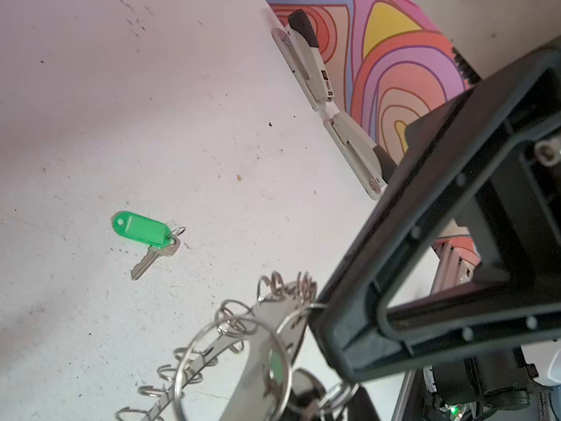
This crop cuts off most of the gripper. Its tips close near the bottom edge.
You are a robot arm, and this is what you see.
Please report the distance between the fingertips and the green tag at pixel (132, 226).
about 0.275m

